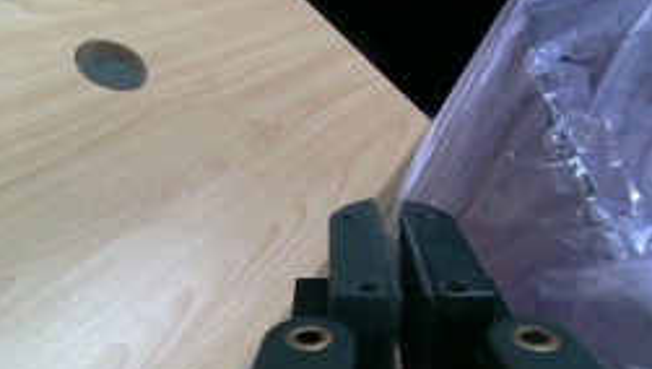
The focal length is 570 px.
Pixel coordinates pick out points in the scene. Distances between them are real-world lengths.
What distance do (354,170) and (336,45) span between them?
16.2 centimetres

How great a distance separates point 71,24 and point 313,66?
0.20 metres

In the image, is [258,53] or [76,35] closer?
[76,35]

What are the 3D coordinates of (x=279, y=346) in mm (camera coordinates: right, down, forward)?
(-6, 20, 68)

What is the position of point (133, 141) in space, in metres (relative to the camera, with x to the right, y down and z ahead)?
(-0.125, -0.028, 0.373)

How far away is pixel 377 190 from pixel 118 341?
241 mm

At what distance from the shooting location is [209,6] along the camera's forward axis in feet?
1.65

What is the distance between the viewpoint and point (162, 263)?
328mm

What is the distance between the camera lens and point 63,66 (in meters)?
0.38

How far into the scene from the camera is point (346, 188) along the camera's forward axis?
445 mm

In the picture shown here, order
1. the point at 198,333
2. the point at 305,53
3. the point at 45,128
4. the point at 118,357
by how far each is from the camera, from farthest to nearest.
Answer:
the point at 305,53
the point at 45,128
the point at 198,333
the point at 118,357

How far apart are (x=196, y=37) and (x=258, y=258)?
0.680 ft

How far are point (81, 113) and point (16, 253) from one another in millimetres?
111

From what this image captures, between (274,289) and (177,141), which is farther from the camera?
(177,141)

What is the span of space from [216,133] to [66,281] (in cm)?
15.8

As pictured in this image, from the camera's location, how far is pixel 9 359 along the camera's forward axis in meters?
0.26

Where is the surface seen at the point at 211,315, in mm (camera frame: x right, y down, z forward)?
(-66, 76, 322)

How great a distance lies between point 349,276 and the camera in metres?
0.08

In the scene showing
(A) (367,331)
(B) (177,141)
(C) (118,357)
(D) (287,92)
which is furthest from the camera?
(D) (287,92)

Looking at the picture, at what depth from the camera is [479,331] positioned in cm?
7.4

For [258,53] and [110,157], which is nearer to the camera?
[110,157]

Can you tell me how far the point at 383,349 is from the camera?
0.08 meters

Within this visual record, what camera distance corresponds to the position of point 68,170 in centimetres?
33.7
